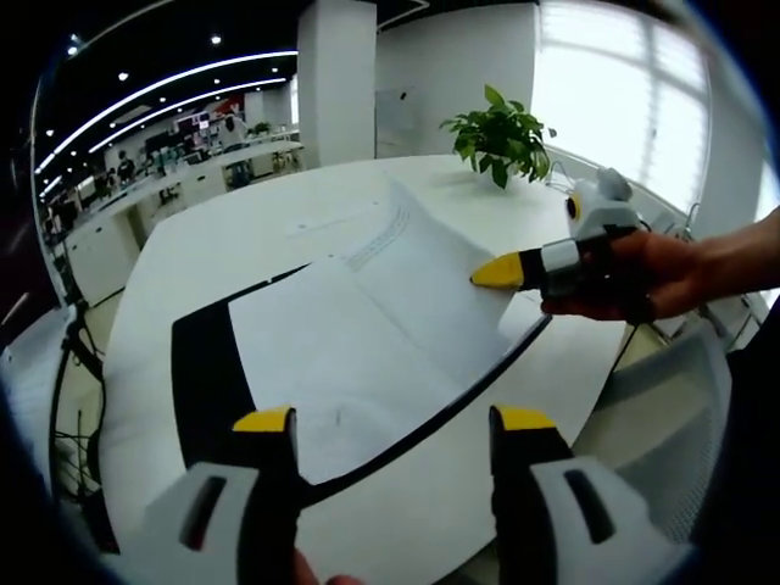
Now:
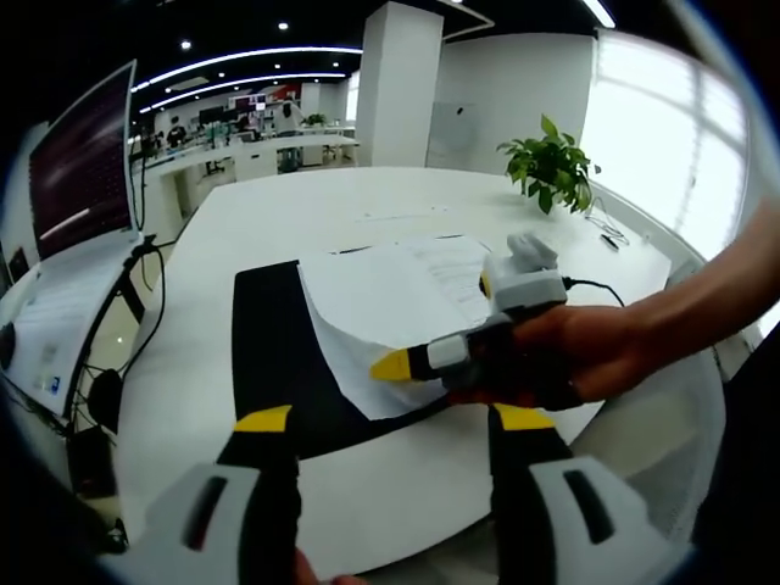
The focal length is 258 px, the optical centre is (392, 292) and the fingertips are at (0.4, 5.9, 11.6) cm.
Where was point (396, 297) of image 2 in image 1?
[329, 324]
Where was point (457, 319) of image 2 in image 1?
[397, 337]
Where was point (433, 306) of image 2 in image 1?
[367, 322]
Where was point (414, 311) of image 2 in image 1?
[345, 332]
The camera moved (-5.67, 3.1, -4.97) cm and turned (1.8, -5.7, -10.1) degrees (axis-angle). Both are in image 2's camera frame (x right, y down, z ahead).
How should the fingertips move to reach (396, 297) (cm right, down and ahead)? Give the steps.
Match in image 1: (329, 324)
Lens distortion: small
With the camera's turn undone = (329, 324) rotated by (-1.8, 5.7, 10.1) degrees = (350, 322)
Disparity in x = 350 - 396 = -46 px
Pixels from centre = 350 - 392 = -42 px
Depth = (focal length * move right - pixels from centre * move ahead) / disparity = (258 * (-5.67) - (-42) * (-4.97)) / (-46) = (-1462.86 - 208.74) / (-46) = -1671.6 / (-46) = 36.3 cm
Right of the camera = (x - centre x) * depth / focal length = (396 - 392) * 36.3 / 258 = 0.6 cm
Down from the camera = (y - centre y) * depth / focal length = (297 - 292) * 36.3 / 258 = 0.7 cm
From the fingertips = (right, down, depth) - fingertips = (0.6, 0.7, 36.3) - (0.4, 5.9, 11.6) = (0.2, -5.2, 24.7) cm
Between the fingers? no
